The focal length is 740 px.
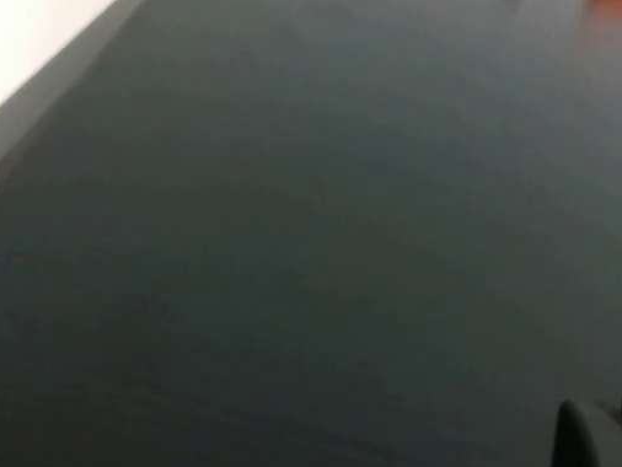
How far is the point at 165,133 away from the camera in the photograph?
278 mm

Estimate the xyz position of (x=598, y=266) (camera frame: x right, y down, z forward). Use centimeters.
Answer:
(10.9, 1.2, 28.1)

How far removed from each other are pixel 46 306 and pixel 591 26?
40.3cm

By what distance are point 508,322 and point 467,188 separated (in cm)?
7.4

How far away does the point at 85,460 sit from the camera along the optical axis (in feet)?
0.569

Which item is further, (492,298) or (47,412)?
(492,298)

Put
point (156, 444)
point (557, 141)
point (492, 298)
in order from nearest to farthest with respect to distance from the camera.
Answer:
point (156, 444) → point (492, 298) → point (557, 141)

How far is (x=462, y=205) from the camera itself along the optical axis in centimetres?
28.9

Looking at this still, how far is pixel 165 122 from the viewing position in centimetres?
28.4

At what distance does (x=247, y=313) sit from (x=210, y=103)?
0.114 metres

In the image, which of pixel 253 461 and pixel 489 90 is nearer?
pixel 253 461

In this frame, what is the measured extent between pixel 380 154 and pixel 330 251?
0.069 m

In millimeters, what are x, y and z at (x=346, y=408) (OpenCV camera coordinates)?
(10, 48, 201)

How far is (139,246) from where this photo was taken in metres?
0.230

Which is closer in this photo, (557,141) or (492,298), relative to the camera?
(492,298)

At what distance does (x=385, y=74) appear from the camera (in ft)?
1.173

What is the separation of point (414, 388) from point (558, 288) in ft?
0.273

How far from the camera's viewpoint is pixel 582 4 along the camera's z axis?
50.9 centimetres

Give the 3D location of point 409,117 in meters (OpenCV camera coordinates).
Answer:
(0.044, -0.052, 0.331)

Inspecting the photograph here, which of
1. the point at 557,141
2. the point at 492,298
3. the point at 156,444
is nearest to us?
the point at 156,444

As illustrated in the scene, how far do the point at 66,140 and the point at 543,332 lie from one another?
175mm

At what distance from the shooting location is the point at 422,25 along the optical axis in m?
0.413

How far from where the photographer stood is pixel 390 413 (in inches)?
8.00
